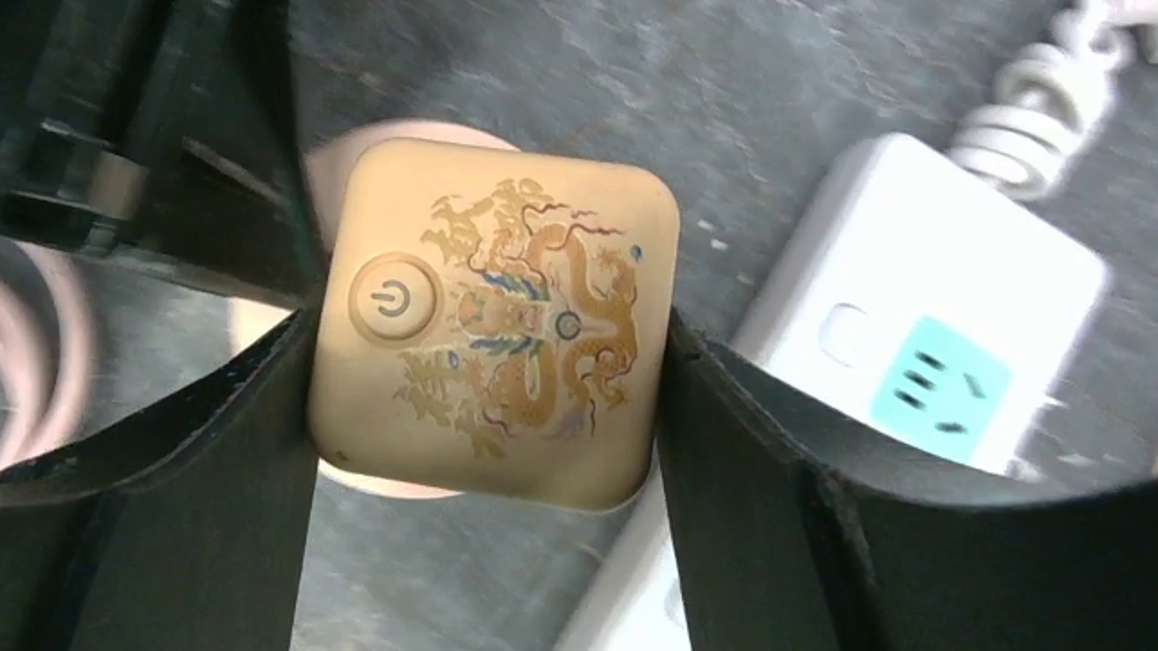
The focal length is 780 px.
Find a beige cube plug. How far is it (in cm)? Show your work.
Location: (504, 255)
Edge pixels: (471, 491), (517, 153)
Apparent size = sqrt((517 - 471)^2 + (491 - 153)^2) = 341 px
True size: about 5.3 cm
Distance = focal length * true size / apparent size = 780 * 5.3 / 341 = 12.1 cm
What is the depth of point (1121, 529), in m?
0.041
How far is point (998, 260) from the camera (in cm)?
22.2
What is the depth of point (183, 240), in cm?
15.0
